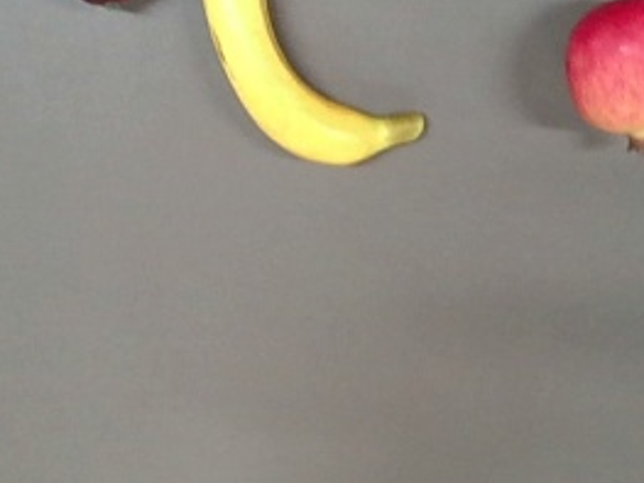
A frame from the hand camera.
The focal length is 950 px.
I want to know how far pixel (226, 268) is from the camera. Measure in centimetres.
Looks like 62.1cm.
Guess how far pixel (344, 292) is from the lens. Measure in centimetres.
Its depth is about 61.8cm.
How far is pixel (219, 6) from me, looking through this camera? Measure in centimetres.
54.4cm or so.
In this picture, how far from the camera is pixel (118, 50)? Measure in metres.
0.593m.
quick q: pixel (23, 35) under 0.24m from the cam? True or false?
False.
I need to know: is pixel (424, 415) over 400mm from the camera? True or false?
True.
